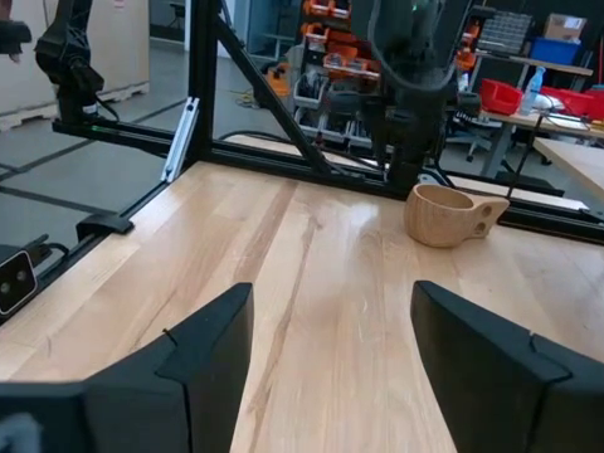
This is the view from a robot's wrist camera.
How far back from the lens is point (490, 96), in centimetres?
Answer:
Approximately 214.0 cm
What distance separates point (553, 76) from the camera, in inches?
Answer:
Approximately 146.3 in
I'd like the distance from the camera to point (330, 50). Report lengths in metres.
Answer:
Approximately 2.261 m
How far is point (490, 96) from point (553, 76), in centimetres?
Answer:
Approximately 214.7 cm
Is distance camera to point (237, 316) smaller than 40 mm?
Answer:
No
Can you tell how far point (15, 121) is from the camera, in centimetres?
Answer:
Approximately 297.5 cm
